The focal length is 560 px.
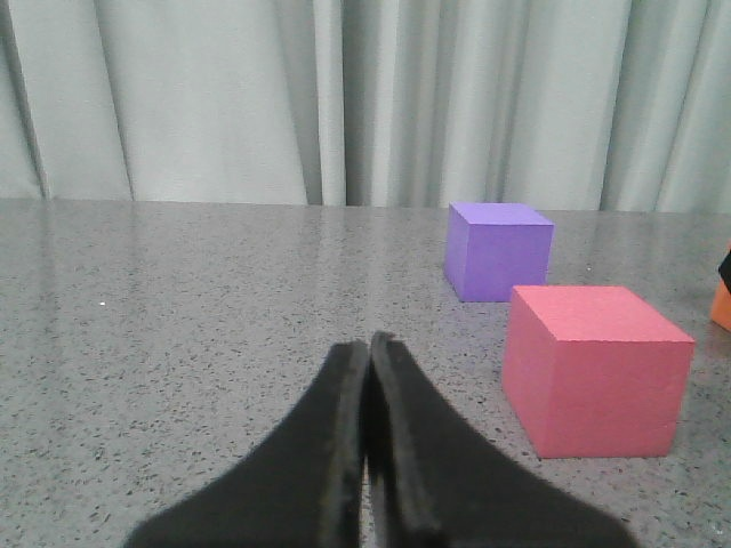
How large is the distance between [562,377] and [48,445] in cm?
22.4

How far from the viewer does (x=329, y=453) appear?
0.073 m

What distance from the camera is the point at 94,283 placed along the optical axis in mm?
419

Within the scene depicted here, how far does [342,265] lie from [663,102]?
43.8cm

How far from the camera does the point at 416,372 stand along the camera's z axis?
0.103m

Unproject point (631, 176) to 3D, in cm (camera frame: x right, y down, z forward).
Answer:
(31.9, -8.7, 68.0)

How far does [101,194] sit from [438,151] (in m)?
0.394

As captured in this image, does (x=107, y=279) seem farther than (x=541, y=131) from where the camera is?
No

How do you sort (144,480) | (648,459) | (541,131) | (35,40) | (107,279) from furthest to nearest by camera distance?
(541,131), (35,40), (107,279), (648,459), (144,480)

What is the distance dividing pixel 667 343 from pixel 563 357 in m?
0.043

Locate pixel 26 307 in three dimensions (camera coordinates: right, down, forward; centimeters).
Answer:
(-22.6, 3.9, 37.5)

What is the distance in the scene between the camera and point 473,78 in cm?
62.9

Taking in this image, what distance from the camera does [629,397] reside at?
242mm

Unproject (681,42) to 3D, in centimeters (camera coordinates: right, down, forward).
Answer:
(34.7, -22.7, 62.3)

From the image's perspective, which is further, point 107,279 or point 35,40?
point 35,40

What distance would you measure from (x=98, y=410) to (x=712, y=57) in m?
0.691

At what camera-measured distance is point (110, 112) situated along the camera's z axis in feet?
2.015

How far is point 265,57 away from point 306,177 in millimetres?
140

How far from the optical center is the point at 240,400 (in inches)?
11.17

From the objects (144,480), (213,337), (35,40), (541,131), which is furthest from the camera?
(541,131)

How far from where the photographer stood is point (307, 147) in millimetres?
657

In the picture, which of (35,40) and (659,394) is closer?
(659,394)

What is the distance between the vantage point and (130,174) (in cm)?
64.3
